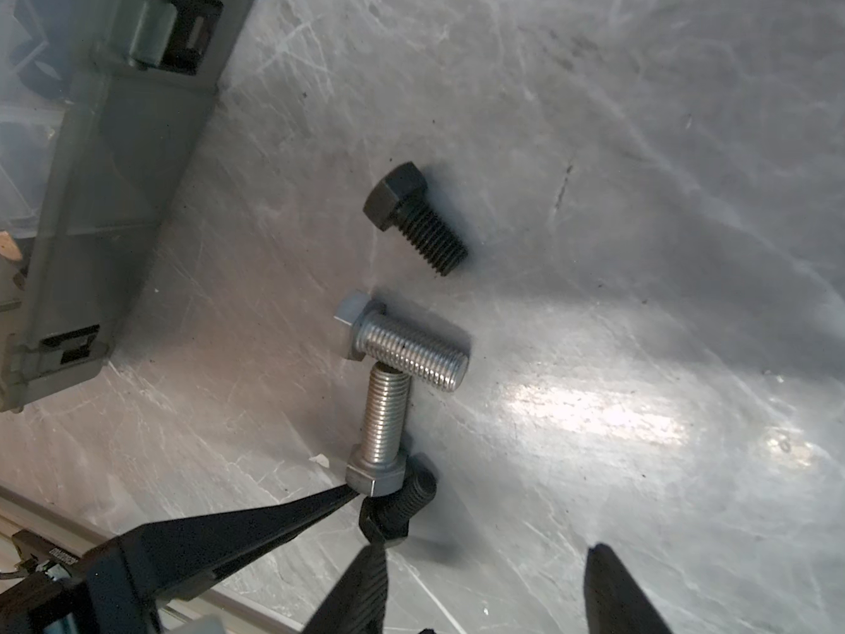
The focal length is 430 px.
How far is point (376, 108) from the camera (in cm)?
14.9
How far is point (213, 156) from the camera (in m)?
0.187
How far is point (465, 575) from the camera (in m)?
0.196
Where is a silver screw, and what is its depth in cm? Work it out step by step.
Position in the image: (383, 337)
Opposite edges: (336, 314), (458, 386)
Size in the image = sqrt((458 - 336)^2 + (386 - 314)^2) = 142 px
Actual size: about 5.0 cm
Depth = focal length * actual size / size in the image = 430 * 5.0 / 142 = 15.1 cm
